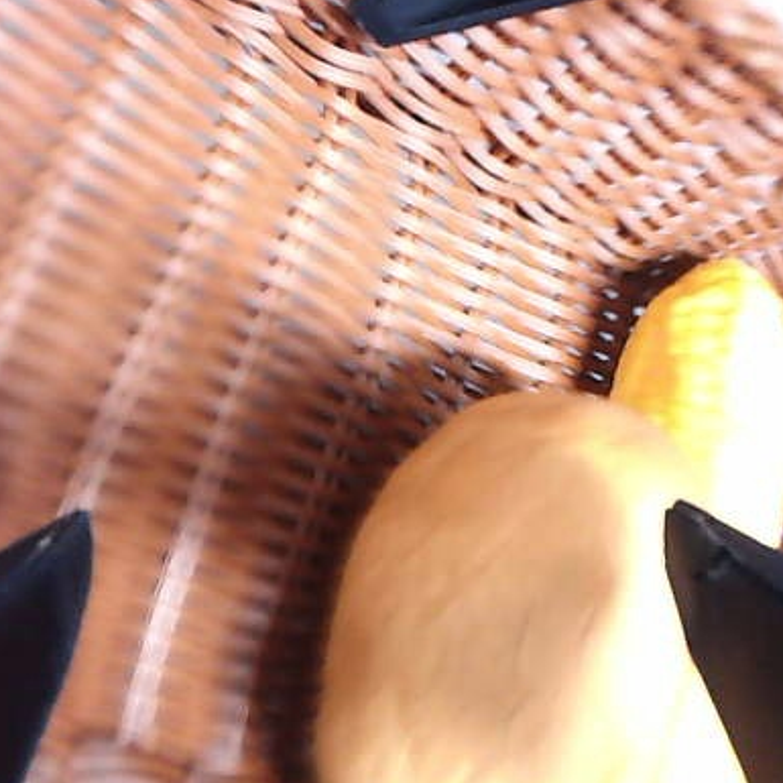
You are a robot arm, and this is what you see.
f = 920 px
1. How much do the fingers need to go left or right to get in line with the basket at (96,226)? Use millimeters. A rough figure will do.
56 millimeters left.
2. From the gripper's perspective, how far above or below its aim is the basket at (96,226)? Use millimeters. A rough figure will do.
Approximately 30 millimeters up.
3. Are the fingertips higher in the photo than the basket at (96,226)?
No.
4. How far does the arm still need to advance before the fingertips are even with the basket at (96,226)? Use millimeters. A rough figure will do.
64 millimeters in the pointing direction.
